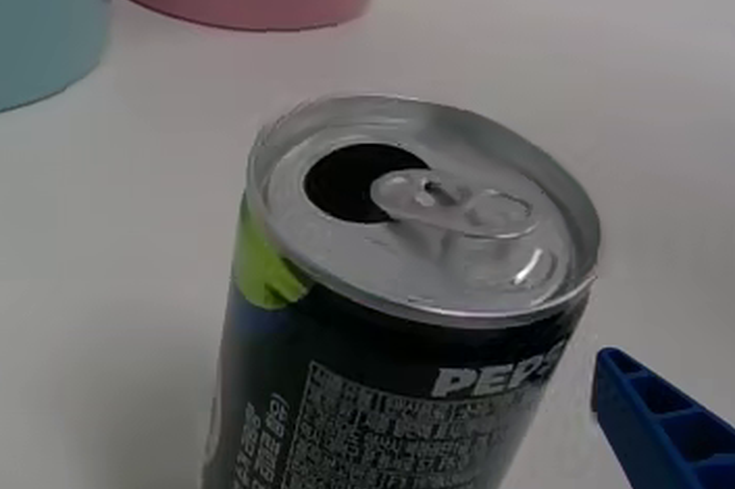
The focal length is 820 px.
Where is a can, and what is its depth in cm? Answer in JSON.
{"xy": [388, 398], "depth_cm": 10.9}
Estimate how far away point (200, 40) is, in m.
0.380
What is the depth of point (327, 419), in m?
0.114
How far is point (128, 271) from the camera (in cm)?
24.5
